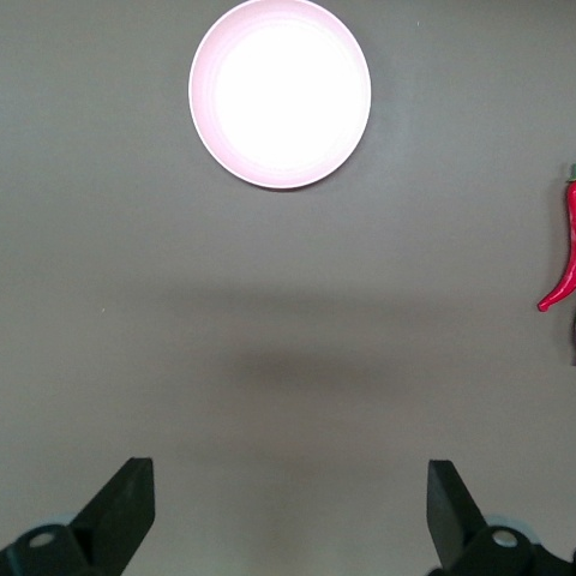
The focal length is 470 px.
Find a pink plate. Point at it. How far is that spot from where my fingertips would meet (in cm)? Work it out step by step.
Where the fingertips would meet: pixel (292, 469), depth: about 16.4 cm
Pink plate: pixel (279, 89), depth: about 51.4 cm
Ahead = object depth - fingertip depth = 51.4 - 16.4 = 35.0 cm
Right of the fingertips: about -3.7 cm
Down from the fingertips: about -28.9 cm
Straight-line distance = sqrt(ahead^2 + right^2 + down^2) = sqrt(35.0^2 + (-3.7)^2 + (-28.9)^2) = 45.5 cm
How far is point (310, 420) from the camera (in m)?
0.602
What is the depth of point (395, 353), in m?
0.584
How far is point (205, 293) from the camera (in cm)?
57.0
